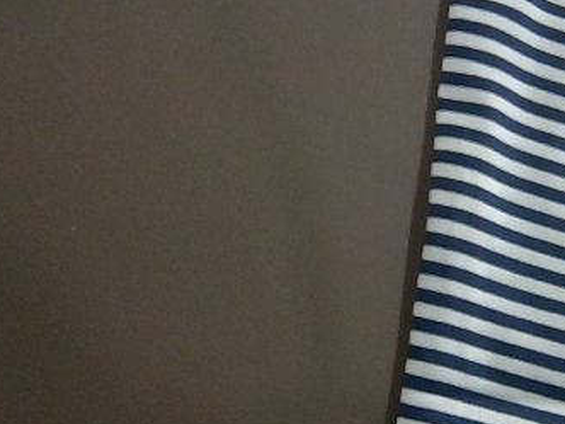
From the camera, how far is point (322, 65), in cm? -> Approximately 18.0 centimetres.
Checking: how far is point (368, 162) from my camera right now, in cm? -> Approximately 17.7 centimetres.
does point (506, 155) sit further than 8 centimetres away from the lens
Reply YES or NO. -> YES.
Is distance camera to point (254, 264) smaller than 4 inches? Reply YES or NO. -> NO.
